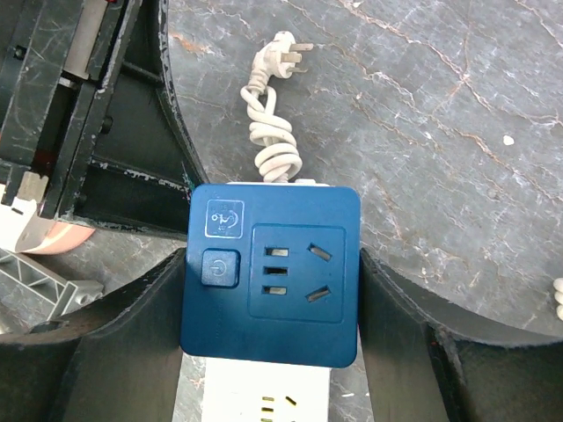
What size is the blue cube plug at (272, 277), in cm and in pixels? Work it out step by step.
Real span ≈ 5.9 cm
Edge pixels: (267, 362), (279, 183)
Apparent span = √((279 − 267)² + (362 − 183)²) = 179 px
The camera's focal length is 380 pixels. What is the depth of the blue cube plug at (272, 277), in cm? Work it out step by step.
Distance = focal length × real span / apparent span = 380 × 5.9 / 179 = 12.5 cm
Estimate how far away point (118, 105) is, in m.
0.14
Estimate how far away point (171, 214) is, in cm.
17.2
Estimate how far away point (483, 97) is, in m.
0.28
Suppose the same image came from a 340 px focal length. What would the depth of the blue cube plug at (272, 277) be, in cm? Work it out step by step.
Distance = focal length × real span / apparent span = 340 × 5.9 / 179 = 11.2 cm
